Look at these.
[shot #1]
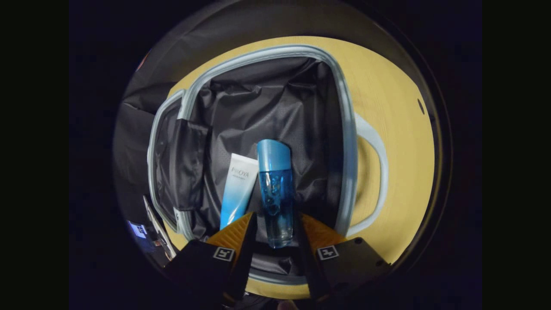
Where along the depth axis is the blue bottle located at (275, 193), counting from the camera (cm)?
13.7 centimetres
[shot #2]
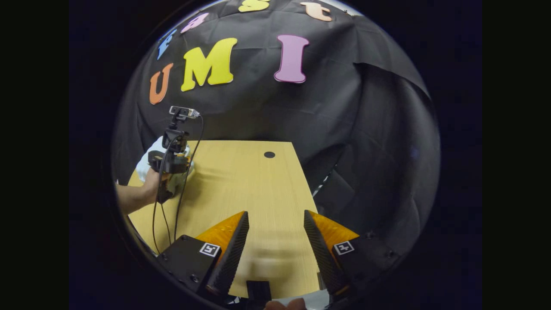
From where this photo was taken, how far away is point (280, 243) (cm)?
28.2 centimetres
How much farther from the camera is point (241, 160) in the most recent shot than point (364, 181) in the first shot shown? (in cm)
42.1 centimetres
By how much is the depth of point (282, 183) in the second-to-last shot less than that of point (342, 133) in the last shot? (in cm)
60.6 centimetres
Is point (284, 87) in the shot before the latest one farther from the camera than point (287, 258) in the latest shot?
Nope
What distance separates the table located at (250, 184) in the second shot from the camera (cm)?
45.8 centimetres
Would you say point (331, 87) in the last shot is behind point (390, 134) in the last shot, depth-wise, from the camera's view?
Yep
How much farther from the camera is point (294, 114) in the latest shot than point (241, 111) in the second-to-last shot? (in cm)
47.2 centimetres
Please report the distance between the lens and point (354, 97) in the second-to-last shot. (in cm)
15.3 centimetres
